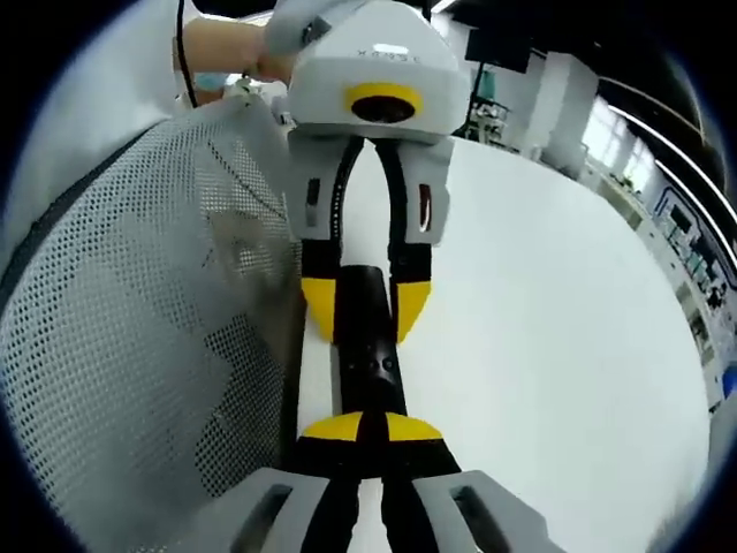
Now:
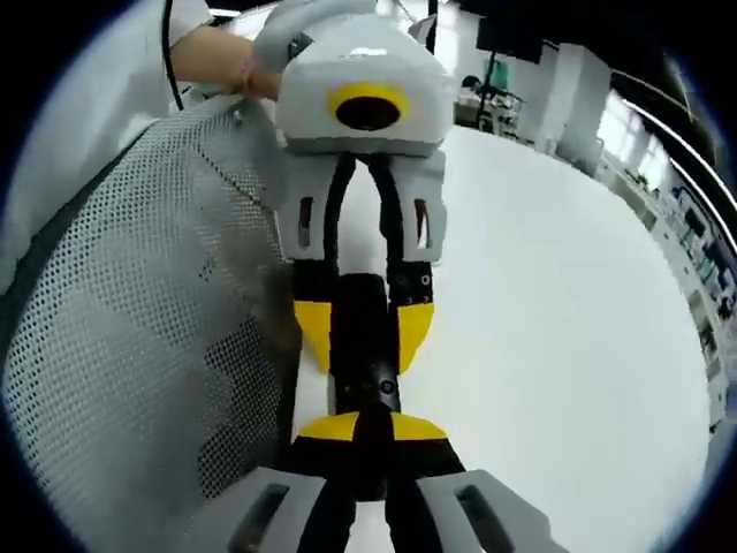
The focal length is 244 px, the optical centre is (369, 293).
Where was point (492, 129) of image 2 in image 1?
[478, 138]
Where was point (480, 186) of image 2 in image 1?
[469, 189]
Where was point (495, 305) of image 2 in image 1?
[489, 295]
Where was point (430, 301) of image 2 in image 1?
[428, 279]
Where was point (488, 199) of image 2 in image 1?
[477, 201]
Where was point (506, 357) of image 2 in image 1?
[502, 342]
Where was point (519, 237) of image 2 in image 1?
[508, 235]
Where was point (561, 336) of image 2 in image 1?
[553, 324]
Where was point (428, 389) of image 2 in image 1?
[431, 372]
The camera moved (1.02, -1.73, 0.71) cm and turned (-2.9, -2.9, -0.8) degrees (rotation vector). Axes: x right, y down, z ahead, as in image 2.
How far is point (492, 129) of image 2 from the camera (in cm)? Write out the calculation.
Match in image 1: (478, 138)
Lens distortion: too large to triangulate
Estimated depth ≈ 146.3 cm
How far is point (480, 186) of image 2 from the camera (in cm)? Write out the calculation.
Match in image 1: (469, 189)
Lens distortion: too large to triangulate
Estimated depth ≈ 31.3 cm
